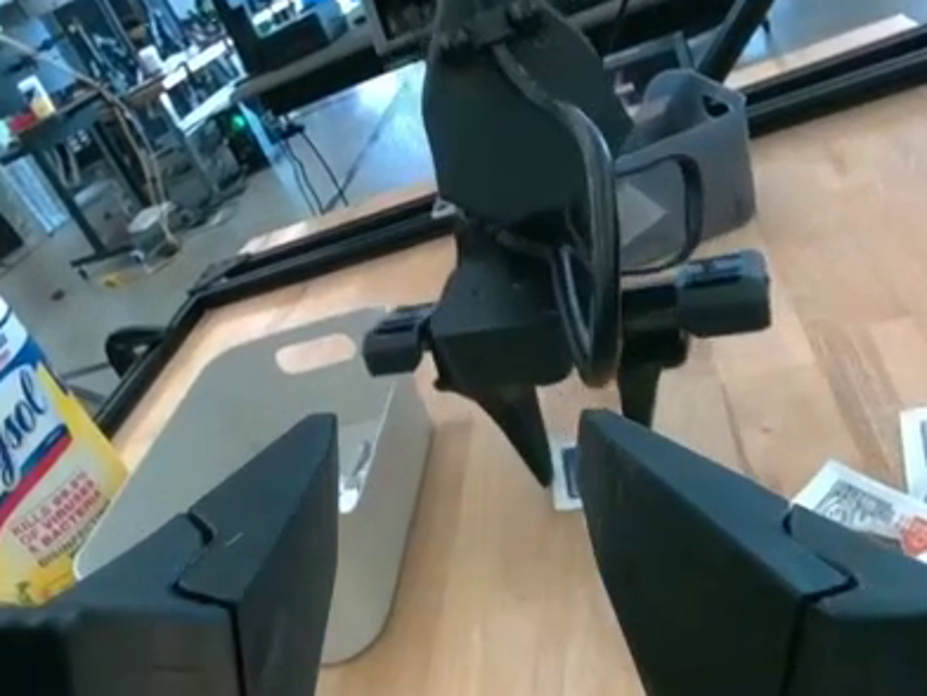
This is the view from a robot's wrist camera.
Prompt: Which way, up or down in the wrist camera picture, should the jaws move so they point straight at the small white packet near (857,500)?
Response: down

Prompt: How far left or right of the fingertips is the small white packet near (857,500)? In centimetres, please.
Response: right: 17.8 cm

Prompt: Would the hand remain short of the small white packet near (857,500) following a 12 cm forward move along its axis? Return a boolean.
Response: true

